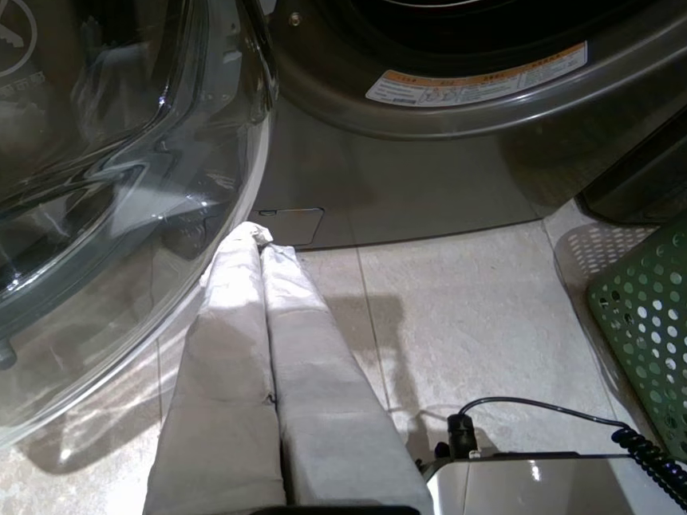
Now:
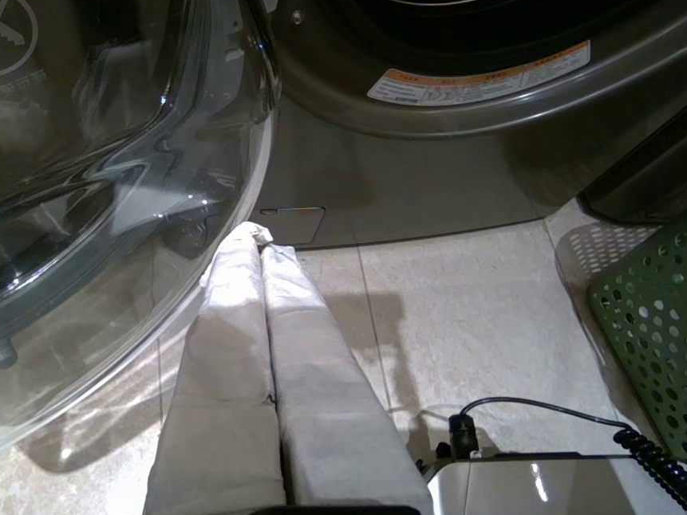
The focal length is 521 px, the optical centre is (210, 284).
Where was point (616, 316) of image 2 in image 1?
[614, 316]
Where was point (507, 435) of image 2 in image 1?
[506, 435]
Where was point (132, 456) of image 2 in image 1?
[131, 457]
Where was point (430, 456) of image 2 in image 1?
[429, 456]
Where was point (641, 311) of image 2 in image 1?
[640, 311]
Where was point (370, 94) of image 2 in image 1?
[368, 95]
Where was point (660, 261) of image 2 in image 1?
[658, 262]
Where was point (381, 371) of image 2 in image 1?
[380, 371]
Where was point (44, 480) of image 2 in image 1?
[43, 481]
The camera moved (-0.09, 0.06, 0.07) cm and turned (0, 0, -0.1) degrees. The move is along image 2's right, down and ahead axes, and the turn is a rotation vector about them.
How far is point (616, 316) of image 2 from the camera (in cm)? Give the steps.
Same point in image 1: (614, 316)
Lens distortion: small
Without the rotation = (614, 316) rotated by (0, 0, 0.1) degrees = (614, 317)
Disparity in x = 614 − 616 = -2 px, too small to triangulate
Depth ≈ 74.2 cm
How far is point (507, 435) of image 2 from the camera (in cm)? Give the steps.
Same point in image 1: (506, 435)
Lens distortion: small
Without the rotation = (506, 435) rotated by (0, 0, 0.1) degrees = (506, 436)
Disparity in x = 506 − 507 = -1 px, too small to triangulate
Depth ≈ 71.2 cm
